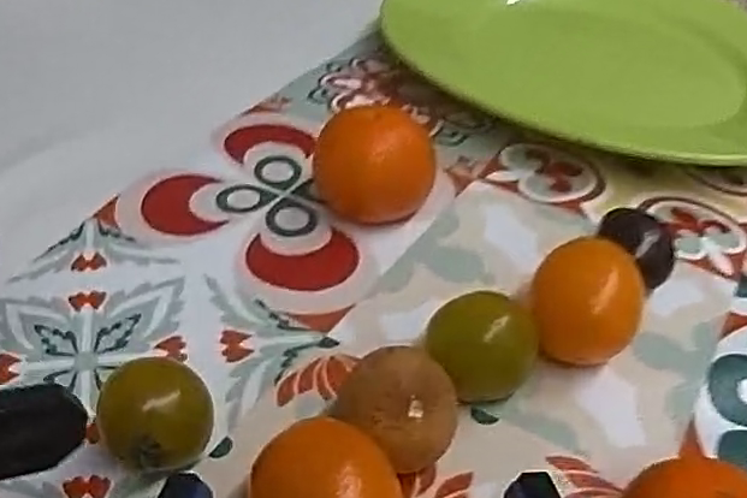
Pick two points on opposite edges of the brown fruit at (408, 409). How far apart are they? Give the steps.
Physical size ≈ 2.7 cm
Edge pixels: (358, 364), (449, 446)
Apparent size = sqrt((449 - 358)^2 + (446 - 364)^2) = 122 px
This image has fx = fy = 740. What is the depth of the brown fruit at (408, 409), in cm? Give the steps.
Distance from the camera = focal length * physical size / apparent size = 740 * 2.7 / 122 = 16.4 cm
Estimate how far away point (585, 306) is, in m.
0.179
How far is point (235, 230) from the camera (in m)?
0.234
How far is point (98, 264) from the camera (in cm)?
22.3
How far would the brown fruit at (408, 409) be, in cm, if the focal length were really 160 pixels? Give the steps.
Distance from the camera = focal length * physical size / apparent size = 160 * 2.7 / 122 = 3.5 cm
